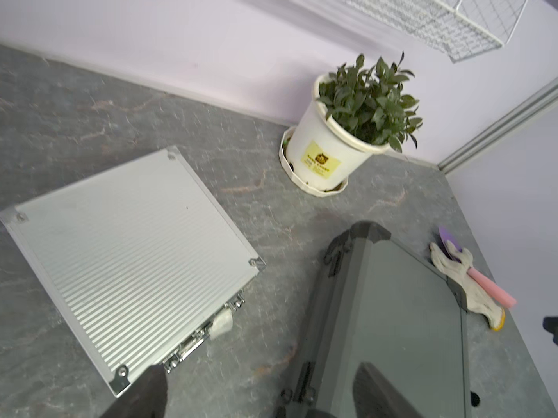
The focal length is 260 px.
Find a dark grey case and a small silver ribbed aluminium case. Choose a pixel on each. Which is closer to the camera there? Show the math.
Dark grey case: at (385, 314), depth ≈ 33.9 cm
Small silver ribbed aluminium case: at (140, 257), depth ≈ 28.9 cm
Depths: 28.9 < 33.9
Closer to the camera: small silver ribbed aluminium case
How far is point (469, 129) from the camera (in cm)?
72.6
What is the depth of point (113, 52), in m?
0.466
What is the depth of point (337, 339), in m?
0.300
